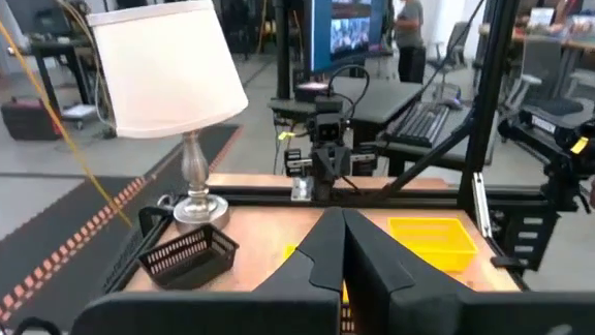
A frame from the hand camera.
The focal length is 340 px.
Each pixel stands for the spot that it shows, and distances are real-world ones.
**Question:** Compute the norm of the vector from the spot at (171, 232) to the spot at (351, 7).
**Answer:** Around 99 cm.

**Question:** Compute the norm of the vector from the spot at (87, 139) to the spot at (173, 184).
**Answer:** Around 175 cm.

**Question:** Compute the norm of the vector from the spot at (44, 267) to the spot at (537, 6).
**Answer:** Around 640 cm.

